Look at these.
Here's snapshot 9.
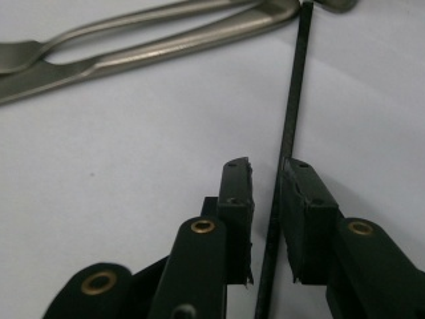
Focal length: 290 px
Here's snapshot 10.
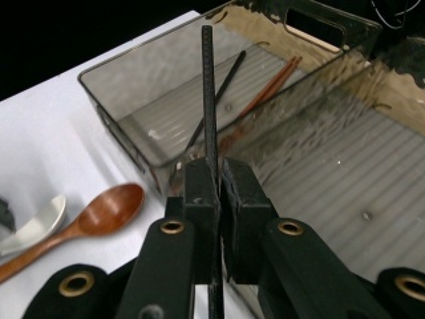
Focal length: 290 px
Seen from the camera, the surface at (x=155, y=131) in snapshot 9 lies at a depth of 13.6 cm.
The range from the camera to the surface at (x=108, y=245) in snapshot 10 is 24.7 cm.
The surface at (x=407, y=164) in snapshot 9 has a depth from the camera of 11.4 cm.
